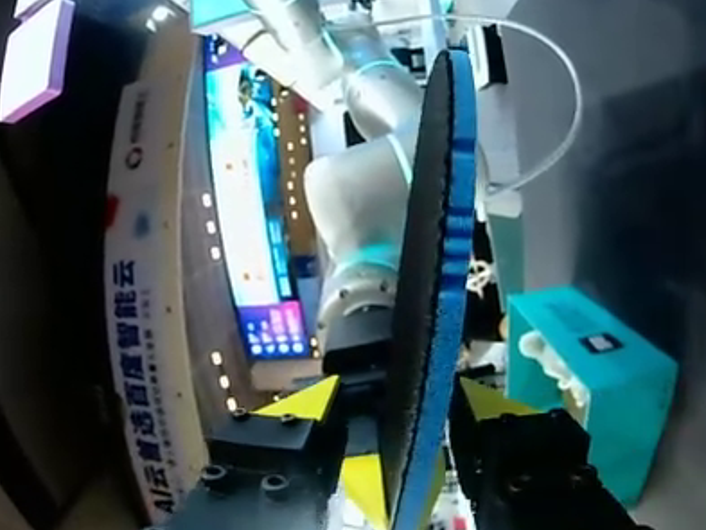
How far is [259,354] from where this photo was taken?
6949mm

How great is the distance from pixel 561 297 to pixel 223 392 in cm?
665.3

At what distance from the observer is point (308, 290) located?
6.61 metres

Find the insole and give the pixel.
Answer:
(428, 300)

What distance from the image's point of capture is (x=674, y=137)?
302 millimetres

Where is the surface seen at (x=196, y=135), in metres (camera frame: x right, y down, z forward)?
(-2.645, -2.069, 5.684)

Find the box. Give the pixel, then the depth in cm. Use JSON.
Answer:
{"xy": [600, 369], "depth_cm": 38.5}

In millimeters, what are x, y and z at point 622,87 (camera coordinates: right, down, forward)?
(367, -243, 385)

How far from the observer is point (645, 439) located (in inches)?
14.15

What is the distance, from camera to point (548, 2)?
0.52 metres

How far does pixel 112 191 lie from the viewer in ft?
15.84

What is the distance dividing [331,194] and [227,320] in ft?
22.05

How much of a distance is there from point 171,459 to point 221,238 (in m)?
3.95

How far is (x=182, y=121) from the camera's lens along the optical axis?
15.426 ft

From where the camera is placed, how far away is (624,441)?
1.185ft

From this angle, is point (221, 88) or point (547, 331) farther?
point (221, 88)

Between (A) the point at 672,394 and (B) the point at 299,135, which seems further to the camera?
(B) the point at 299,135

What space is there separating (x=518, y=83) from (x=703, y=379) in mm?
792

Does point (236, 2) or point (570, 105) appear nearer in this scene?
point (570, 105)
